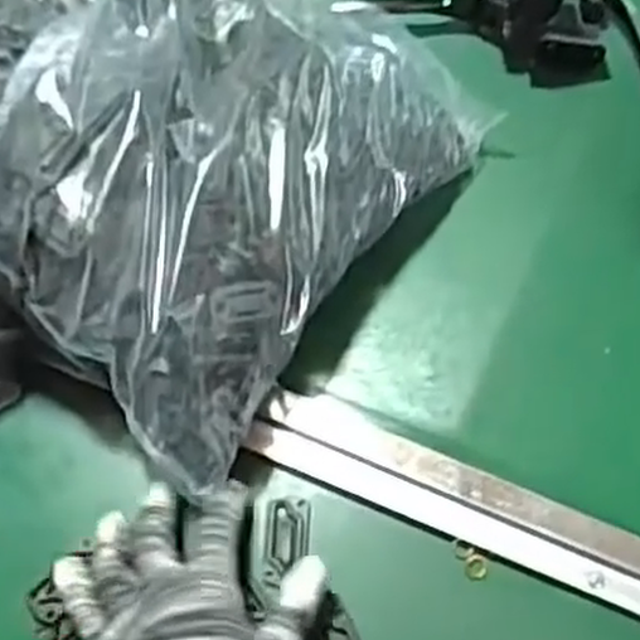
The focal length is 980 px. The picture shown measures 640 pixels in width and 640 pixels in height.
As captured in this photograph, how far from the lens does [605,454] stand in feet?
1.833

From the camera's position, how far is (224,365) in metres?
0.514

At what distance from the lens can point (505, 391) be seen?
56.2cm

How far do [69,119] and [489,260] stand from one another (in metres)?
0.253

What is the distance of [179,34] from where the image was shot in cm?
58.6

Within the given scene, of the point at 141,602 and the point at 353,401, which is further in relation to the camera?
the point at 353,401

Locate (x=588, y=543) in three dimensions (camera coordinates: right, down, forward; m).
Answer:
(0.147, 0.122, 0.517)

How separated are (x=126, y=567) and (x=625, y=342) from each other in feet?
1.014

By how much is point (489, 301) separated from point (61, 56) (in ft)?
0.889

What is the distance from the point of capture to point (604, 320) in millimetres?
575

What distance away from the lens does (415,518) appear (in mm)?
533

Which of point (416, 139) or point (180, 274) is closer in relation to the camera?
point (180, 274)

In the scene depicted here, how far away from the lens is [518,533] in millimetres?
524

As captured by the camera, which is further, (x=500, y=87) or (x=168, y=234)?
(x=500, y=87)

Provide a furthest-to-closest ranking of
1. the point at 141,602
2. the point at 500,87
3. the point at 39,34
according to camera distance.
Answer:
the point at 500,87 → the point at 39,34 → the point at 141,602

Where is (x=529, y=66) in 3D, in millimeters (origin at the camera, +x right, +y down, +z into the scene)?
(137, -165, 640)

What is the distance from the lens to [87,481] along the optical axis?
1.844 ft

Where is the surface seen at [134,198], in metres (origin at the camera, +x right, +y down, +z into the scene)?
(-0.094, -0.061, 0.515)

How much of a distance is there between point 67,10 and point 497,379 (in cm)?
31.4

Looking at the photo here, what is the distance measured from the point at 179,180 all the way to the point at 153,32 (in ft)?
0.369

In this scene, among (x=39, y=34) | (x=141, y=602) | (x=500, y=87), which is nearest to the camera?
(x=141, y=602)

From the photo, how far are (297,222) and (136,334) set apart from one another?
0.343 feet

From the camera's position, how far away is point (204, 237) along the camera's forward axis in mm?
521
